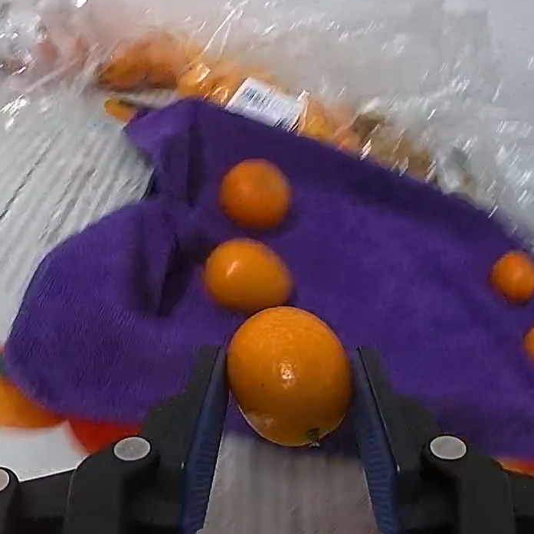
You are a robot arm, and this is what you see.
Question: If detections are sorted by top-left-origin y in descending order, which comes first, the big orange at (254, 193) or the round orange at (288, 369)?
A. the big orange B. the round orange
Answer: B.

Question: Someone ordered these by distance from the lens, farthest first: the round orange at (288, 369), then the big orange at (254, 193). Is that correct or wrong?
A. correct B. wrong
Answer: B.

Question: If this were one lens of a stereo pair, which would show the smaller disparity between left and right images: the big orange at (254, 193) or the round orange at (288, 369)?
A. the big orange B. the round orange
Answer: A.

